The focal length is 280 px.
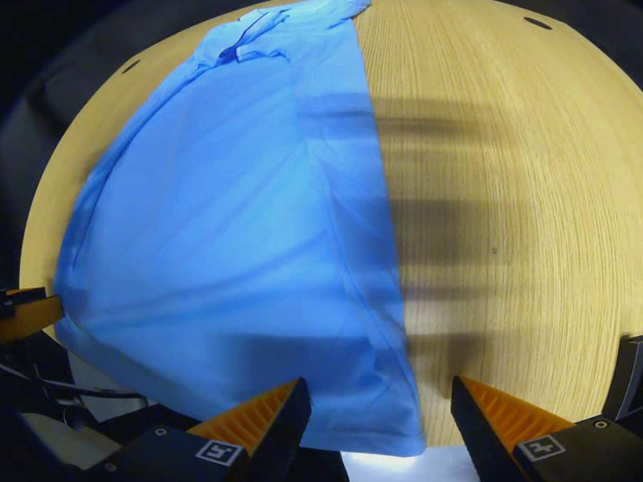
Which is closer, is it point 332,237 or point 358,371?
point 358,371

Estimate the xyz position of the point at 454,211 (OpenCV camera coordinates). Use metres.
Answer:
(0.074, -0.021, 0.144)

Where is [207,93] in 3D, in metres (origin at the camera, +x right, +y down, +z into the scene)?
(-0.120, -0.166, 0.223)

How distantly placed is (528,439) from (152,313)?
227 millimetres

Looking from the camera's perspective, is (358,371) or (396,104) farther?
(396,104)

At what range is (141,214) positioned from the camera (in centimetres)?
19.0

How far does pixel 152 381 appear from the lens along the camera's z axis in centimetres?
15.7

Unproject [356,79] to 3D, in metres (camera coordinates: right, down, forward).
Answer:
(0.021, -0.153, 0.193)

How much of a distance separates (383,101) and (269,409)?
0.23 metres

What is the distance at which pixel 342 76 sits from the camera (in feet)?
0.65

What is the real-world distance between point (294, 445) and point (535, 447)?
0.10 meters

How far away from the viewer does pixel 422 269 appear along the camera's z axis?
0.14 metres

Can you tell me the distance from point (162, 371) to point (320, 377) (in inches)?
4.81

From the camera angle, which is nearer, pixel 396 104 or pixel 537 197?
pixel 537 197

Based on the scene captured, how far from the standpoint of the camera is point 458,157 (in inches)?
6.03

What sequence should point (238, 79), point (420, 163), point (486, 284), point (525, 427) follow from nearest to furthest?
point (525, 427), point (486, 284), point (420, 163), point (238, 79)

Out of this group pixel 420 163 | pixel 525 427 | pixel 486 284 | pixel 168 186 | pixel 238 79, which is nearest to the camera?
pixel 525 427

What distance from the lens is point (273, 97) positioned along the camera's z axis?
0.20m

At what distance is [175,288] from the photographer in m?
0.17

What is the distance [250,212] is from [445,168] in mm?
124

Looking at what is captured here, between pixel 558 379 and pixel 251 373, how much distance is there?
0.621 feet

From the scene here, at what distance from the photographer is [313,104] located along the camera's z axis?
19.0cm

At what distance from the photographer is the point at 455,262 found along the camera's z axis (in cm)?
13.6
